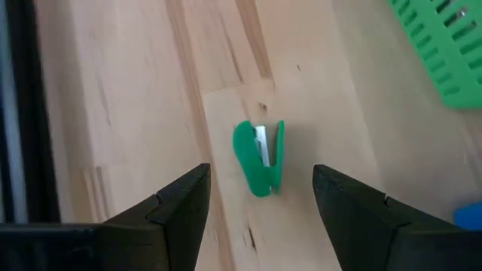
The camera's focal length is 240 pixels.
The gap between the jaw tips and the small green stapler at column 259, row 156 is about 1.4 cm.
